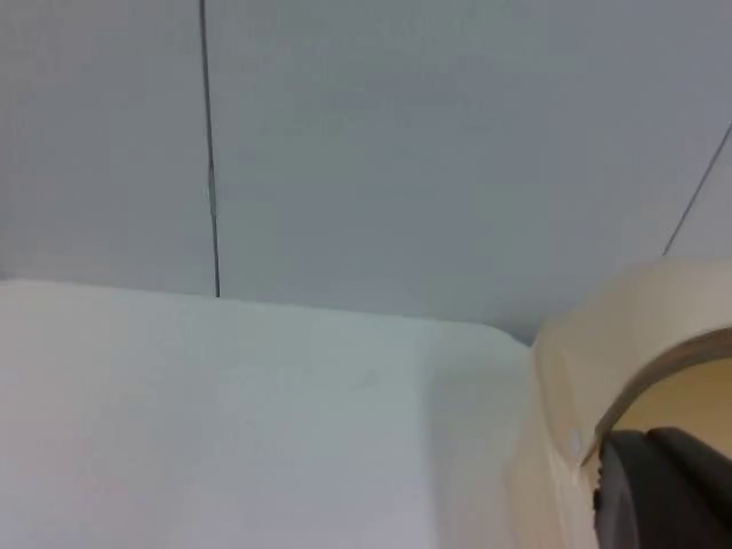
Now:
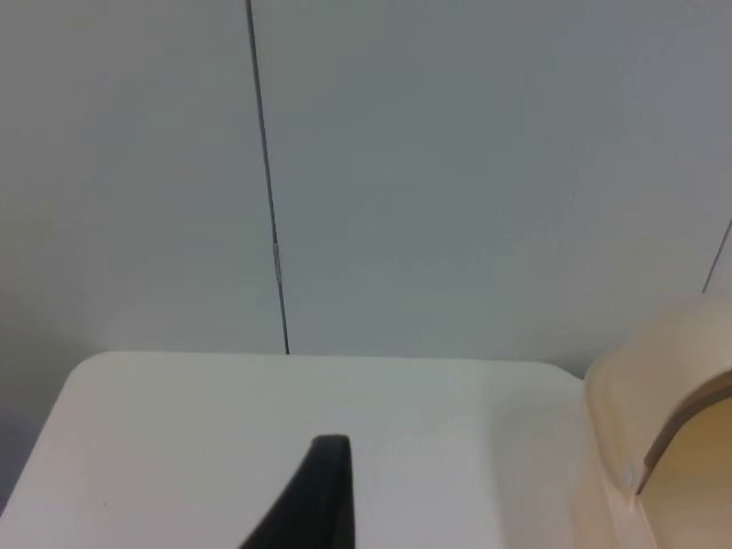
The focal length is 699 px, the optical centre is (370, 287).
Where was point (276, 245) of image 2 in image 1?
[211, 173]
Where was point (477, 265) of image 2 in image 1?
[430, 216]
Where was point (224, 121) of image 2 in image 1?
[160, 21]
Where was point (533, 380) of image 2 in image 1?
[476, 342]
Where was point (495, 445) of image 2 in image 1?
[432, 407]
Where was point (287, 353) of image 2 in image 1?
[216, 295]
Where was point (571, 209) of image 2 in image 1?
[534, 162]
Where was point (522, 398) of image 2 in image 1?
[463, 360]
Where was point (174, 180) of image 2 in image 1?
[98, 85]
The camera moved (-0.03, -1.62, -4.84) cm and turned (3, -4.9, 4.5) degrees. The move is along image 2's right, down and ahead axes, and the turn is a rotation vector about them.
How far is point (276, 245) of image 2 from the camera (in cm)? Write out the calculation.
Same point in image 1: (211, 173)
Lens distortion: small
With the camera's turn undone = (211, 173) rotated by (-3, 4.9, -4.5) degrees = (267, 222)
Disparity in y = 222 - 245 = -23 px
Pixels from centre = 222 - 287 = -65 px
Depth = (focal length * move down - pixels from centre * move ahead) / disparity = (699 * (-1.62) - (-65) * (-4.84)) / (-23) = (-1132.38 - 314.6) / (-23) = -1446.98 / (-23) = 62.9 cm
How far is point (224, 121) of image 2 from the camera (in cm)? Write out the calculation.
Same point in image 1: (160, 21)
Lens distortion: small
With the camera's turn undone = (160, 21) rotated by (-3, 4.9, -4.5) degrees = (209, 82)
Disparity in y = 82 - 121 = -39 px
Pixels from centre = 82 - 287 = -205 px
Depth = (focal length * move down - pixels from centre * move ahead) / disparity = (699 * (-1.62) - (-205) * (-4.84)) / (-39) = (-1132.38 - 992.2) / (-39) = -2124.58 / (-39) = 54.5 cm
